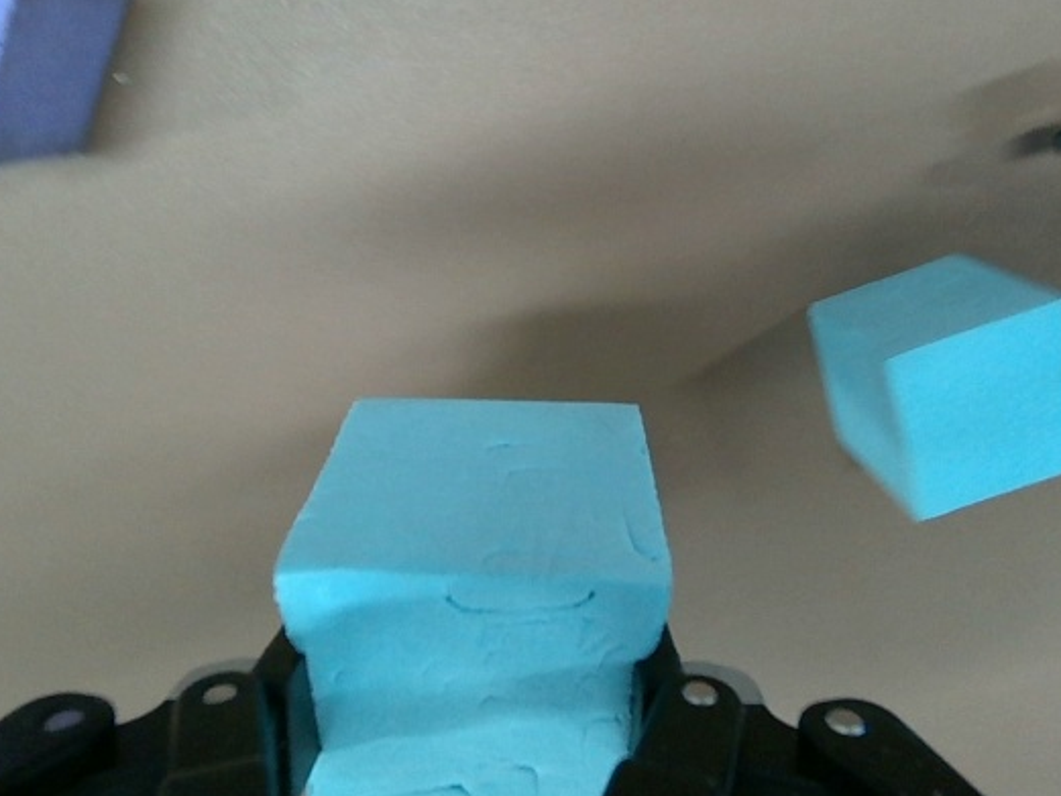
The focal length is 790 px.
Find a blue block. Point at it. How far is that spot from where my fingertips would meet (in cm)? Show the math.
Where the fingertips would meet: pixel (482, 620), depth ≈ 16.4 cm
Blue block: pixel (947, 359), depth ≈ 23.7 cm
Ahead = object depth - fingertip depth = 23.7 - 16.4 = 7.3 cm
Right of the fingertips ≈ 13.6 cm
Down from the fingertips ≈ -5.1 cm
Straight-line distance = sqrt(ahead^2 + right^2 + down^2) = sqrt(7.3^2 + 13.6^2 + (-5.1)^2) = 16.3 cm
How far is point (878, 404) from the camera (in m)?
0.256
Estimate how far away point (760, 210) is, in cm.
28.3
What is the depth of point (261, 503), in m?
0.302
